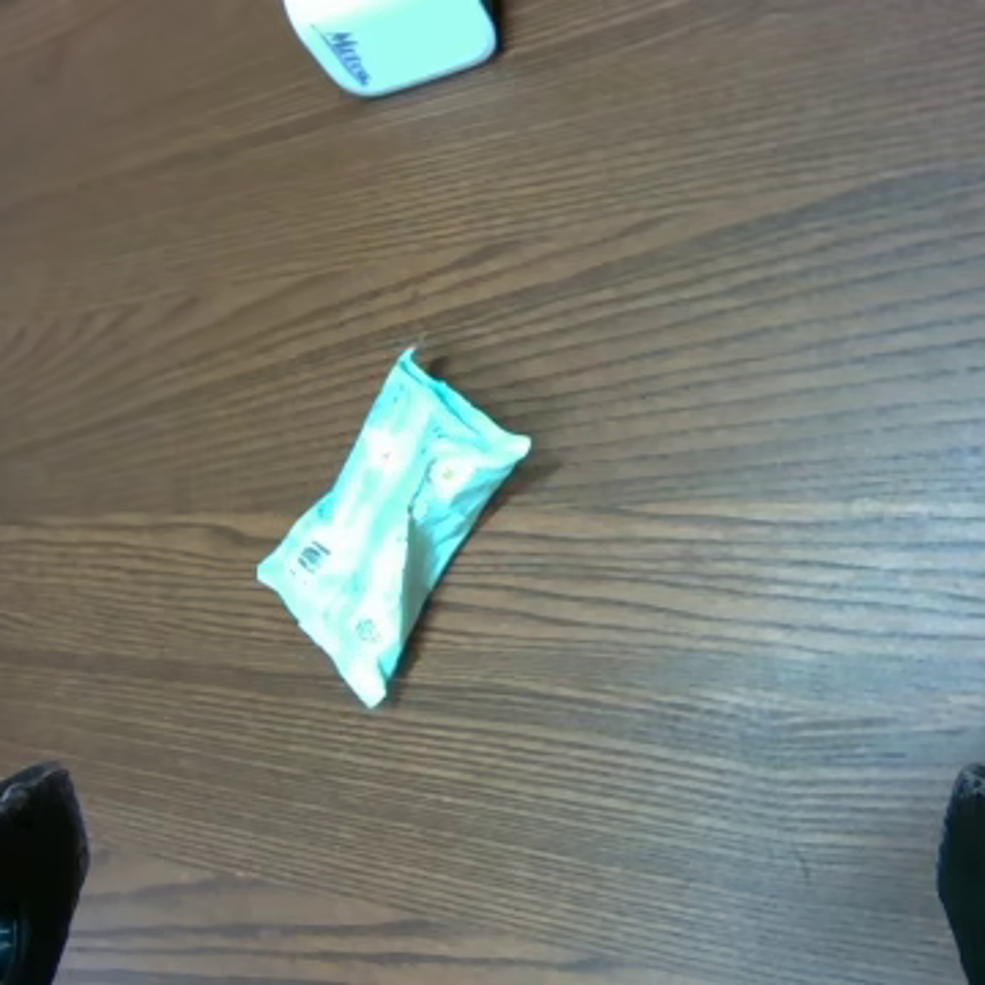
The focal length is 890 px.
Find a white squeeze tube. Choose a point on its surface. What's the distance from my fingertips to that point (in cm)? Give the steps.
Where the fingertips would meet: pixel (504, 814), depth ≈ 9.5 cm
White squeeze tube: pixel (439, 50), depth ≈ 41.0 cm
Ahead = object depth − fingertip depth = 41.0 − 9.5 = 31.5 cm
Right of the fingertips ≈ -3.1 cm
Down from the fingertips ≈ -23.8 cm
Straight-line distance = √(ahead² + right² + down²) = √(31.5² + (-3.1)² + (-23.8)²) = 39.6 cm
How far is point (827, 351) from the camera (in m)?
0.321
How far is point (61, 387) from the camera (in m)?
0.512
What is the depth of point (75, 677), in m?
0.460
